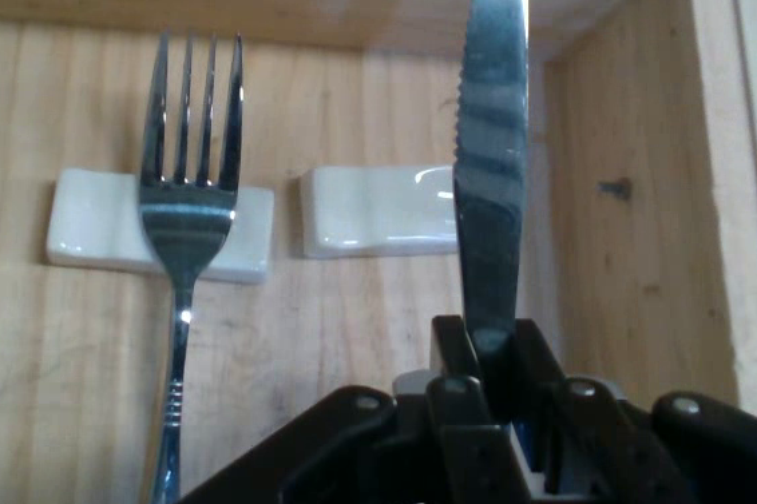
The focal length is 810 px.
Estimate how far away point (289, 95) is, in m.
0.315
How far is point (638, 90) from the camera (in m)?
0.277
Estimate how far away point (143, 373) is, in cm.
27.5
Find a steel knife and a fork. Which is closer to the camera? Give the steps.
Steel knife: pixel (494, 167), depth ≈ 17.0 cm
Fork: pixel (185, 221), depth ≈ 27.1 cm
Depths: 17.0 < 27.1
Closer: steel knife
